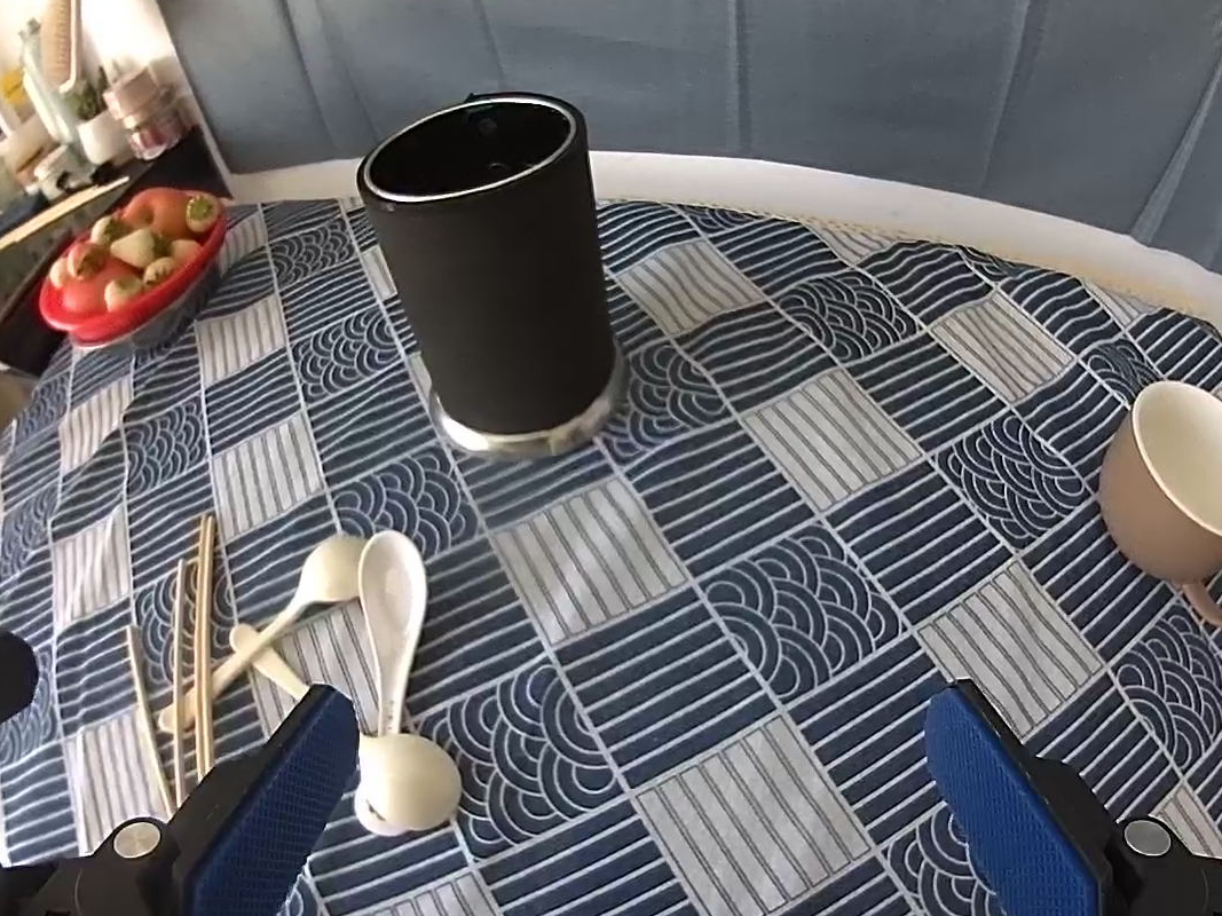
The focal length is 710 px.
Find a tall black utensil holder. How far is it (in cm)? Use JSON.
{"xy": [498, 283], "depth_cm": 29.3}
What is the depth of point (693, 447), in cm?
37.4
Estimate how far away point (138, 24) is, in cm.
49.3
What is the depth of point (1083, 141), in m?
0.40
